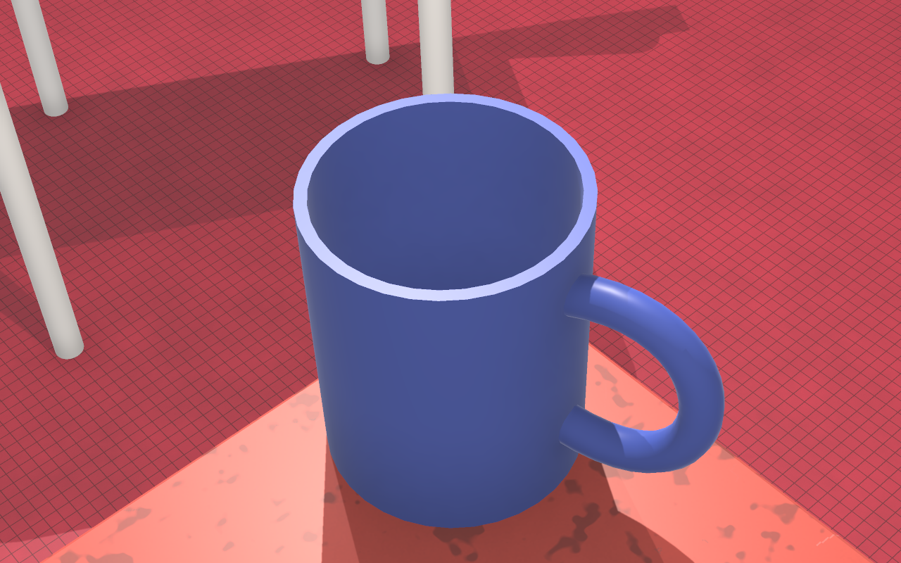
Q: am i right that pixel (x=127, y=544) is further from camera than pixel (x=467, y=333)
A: yes
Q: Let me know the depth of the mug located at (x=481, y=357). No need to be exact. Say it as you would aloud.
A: thirty-one centimetres
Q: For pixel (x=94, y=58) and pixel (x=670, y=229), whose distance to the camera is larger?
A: pixel (x=94, y=58)
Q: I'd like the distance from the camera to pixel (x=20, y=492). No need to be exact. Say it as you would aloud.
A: one hundred thirty-one centimetres
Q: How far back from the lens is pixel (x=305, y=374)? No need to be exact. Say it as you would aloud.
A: one hundred forty centimetres
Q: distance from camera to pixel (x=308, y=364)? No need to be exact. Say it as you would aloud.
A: one hundred forty-one centimetres
